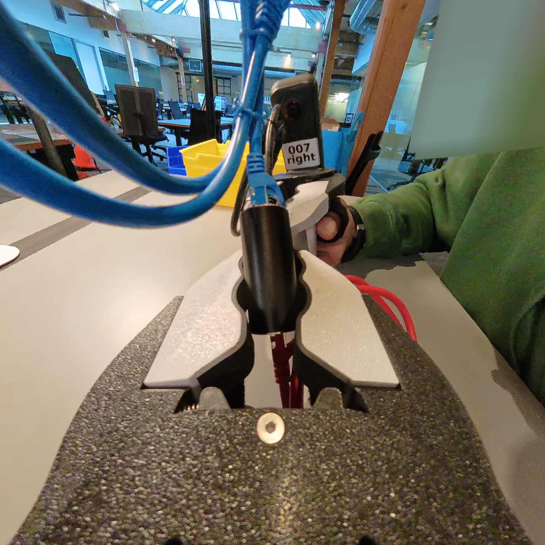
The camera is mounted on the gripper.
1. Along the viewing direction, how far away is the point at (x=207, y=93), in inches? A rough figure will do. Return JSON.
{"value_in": 52}
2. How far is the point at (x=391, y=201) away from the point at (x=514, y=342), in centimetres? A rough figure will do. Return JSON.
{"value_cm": 22}
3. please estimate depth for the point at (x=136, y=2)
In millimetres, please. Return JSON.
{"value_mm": 4969}
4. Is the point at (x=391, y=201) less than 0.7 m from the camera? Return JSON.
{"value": true}
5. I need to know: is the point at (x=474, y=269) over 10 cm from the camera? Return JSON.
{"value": true}
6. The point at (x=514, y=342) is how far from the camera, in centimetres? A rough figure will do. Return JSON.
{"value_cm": 22}
